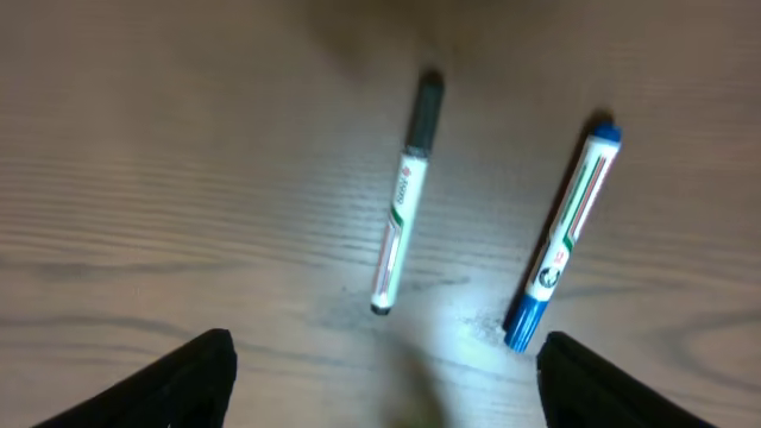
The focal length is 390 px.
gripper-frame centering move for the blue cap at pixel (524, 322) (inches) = right 3 and down 3
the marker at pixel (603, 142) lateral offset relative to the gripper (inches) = right 4
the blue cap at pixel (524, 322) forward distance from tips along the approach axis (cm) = 11
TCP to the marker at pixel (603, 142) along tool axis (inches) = 5
